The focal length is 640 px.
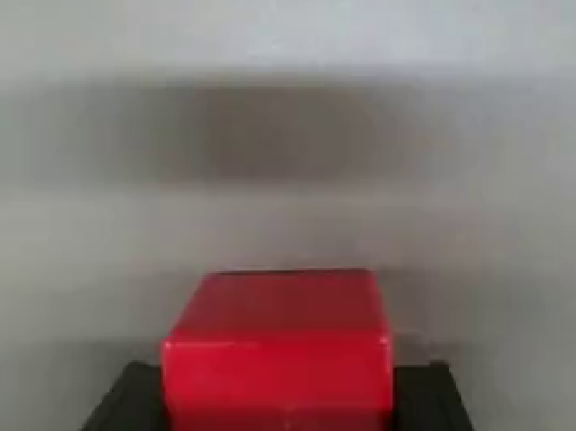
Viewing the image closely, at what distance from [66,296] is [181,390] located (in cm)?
7.7

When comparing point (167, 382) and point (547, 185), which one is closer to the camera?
point (167, 382)

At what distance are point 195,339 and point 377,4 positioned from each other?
0.100m

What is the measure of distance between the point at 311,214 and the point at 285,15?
0.055 m

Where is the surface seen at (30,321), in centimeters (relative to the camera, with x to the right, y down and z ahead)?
(-7.4, 3.1, 19.1)

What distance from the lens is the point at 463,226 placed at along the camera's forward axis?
17.8 centimetres

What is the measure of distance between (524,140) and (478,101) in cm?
1.7

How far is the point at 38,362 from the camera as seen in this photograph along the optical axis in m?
0.193

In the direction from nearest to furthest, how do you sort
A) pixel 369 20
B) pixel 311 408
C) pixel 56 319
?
pixel 311 408 → pixel 369 20 → pixel 56 319

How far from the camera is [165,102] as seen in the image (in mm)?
176

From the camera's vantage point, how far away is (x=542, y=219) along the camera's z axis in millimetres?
176

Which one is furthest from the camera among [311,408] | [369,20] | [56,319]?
[56,319]

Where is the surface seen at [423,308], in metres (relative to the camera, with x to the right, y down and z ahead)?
(0.039, 0.027, 0.183)

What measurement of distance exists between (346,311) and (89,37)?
0.336ft

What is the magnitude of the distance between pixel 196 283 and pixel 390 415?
79 mm

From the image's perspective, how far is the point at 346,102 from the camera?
0.173m

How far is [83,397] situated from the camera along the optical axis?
19.4 cm

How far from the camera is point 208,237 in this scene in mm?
183

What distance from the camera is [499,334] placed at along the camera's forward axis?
18.3 centimetres

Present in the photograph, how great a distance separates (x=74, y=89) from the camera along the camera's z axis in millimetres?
177

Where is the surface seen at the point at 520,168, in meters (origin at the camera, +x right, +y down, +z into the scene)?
(0.065, -0.013, 0.174)

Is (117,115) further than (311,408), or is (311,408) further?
(117,115)
